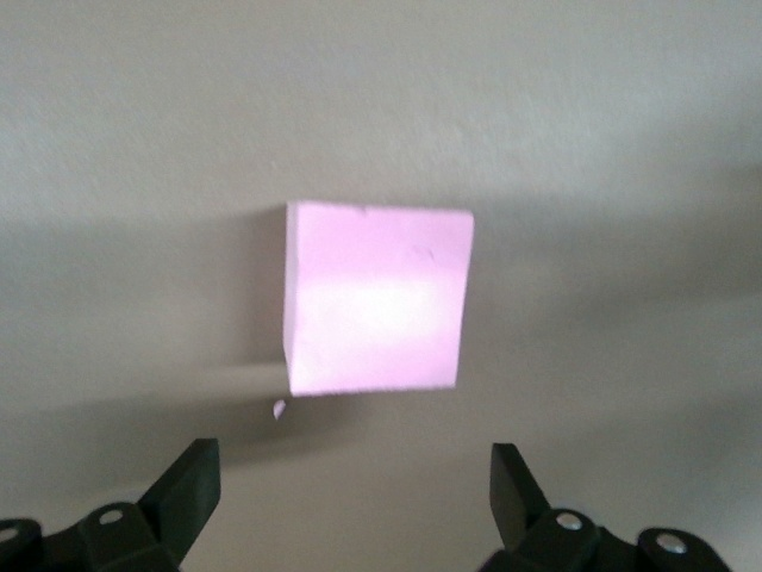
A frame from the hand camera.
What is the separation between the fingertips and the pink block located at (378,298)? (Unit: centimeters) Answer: About 6.3 centimeters
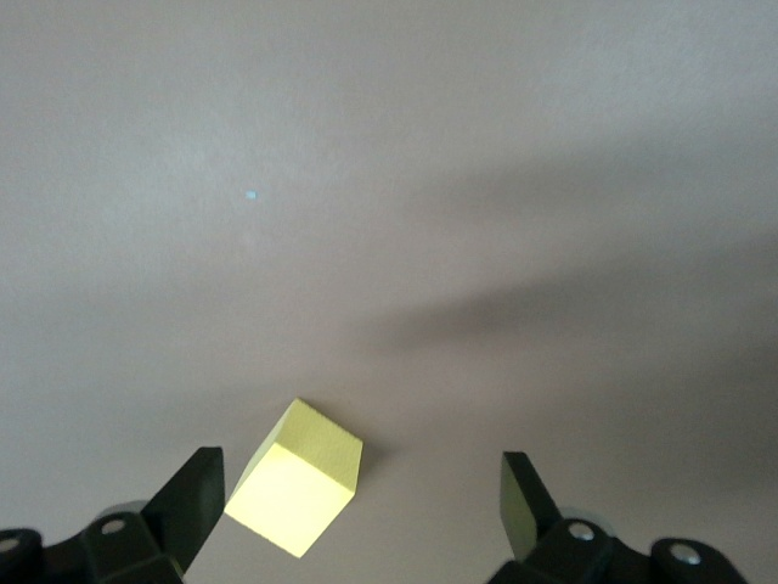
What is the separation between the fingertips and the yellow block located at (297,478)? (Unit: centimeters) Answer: About 14.3 centimeters
